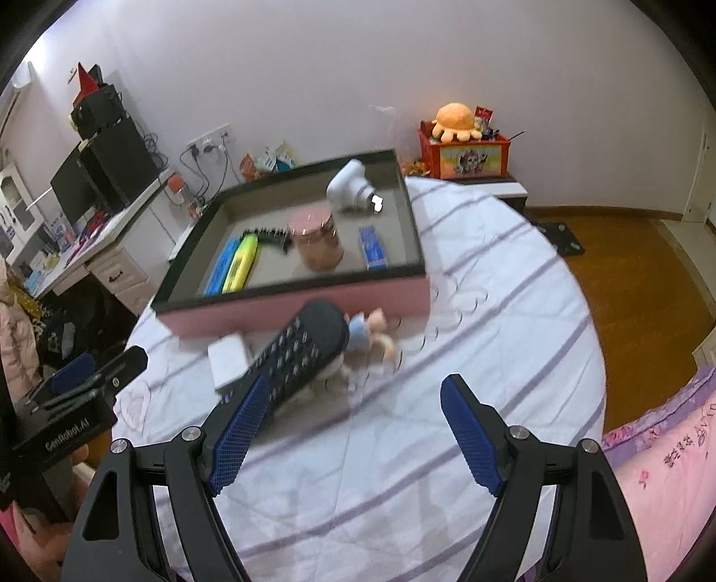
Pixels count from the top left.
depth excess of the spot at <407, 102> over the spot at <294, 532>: 731 millimeters.
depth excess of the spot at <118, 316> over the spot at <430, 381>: 1256 millimeters.
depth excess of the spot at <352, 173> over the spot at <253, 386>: 213 millimeters.
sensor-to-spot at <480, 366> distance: 190 millimeters.
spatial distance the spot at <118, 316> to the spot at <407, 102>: 2166 millimeters.
